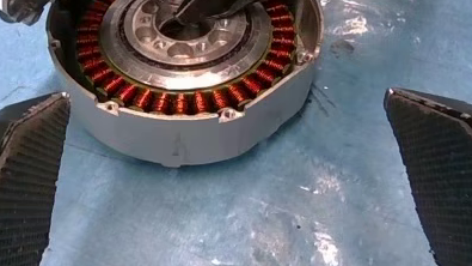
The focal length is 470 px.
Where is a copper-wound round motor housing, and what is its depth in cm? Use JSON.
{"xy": [185, 114], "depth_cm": 13.9}
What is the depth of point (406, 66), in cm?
18.8
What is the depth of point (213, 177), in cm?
15.2
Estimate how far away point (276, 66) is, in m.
0.151
